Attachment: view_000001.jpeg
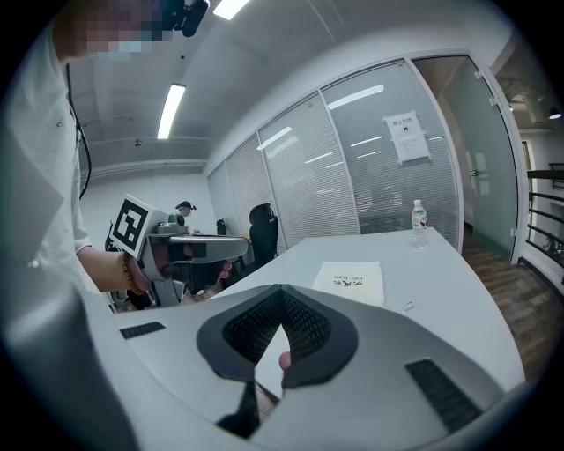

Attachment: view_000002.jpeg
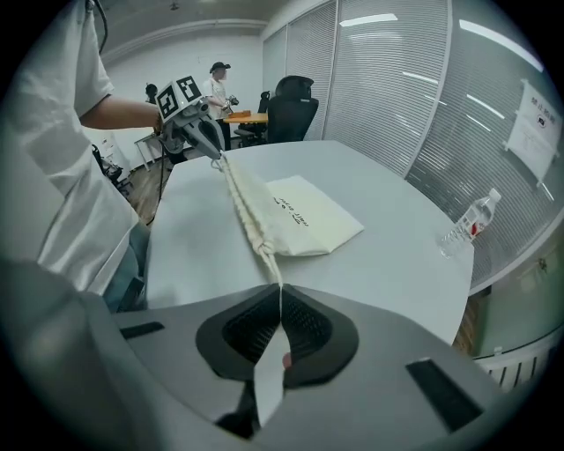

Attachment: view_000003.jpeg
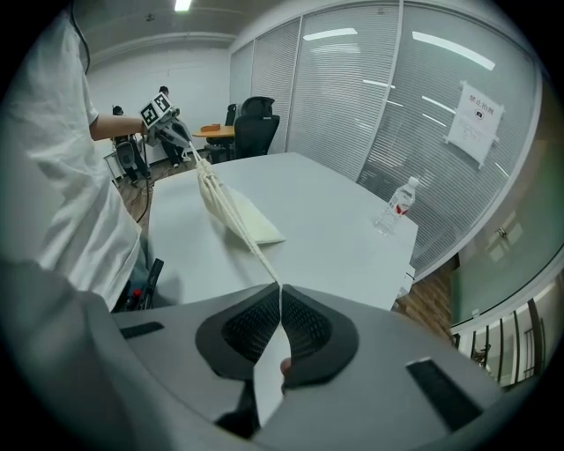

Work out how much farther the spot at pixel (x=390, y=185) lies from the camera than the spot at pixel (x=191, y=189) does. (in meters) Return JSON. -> {"result_m": 0.44}
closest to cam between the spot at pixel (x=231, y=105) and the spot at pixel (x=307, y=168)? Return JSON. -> {"result": "spot at pixel (x=307, y=168)"}
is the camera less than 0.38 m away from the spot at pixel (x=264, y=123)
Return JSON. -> {"result": false}
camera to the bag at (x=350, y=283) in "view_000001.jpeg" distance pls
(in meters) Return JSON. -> {"result_m": 0.42}
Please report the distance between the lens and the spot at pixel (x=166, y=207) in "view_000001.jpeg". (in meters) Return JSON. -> {"result_m": 2.55}
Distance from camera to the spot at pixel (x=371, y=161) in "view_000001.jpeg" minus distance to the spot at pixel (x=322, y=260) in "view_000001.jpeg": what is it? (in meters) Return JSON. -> {"result_m": 0.43}
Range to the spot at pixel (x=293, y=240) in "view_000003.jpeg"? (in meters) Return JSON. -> {"result_m": 0.37}
